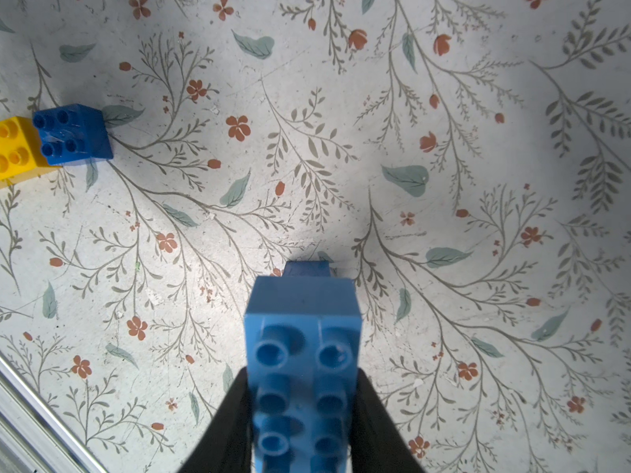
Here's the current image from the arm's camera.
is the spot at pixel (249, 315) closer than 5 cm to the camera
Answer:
No.
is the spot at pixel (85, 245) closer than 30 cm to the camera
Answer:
Yes.
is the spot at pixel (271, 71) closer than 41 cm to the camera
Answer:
Yes.
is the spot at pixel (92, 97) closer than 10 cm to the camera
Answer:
No.
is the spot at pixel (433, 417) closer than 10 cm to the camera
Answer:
No.
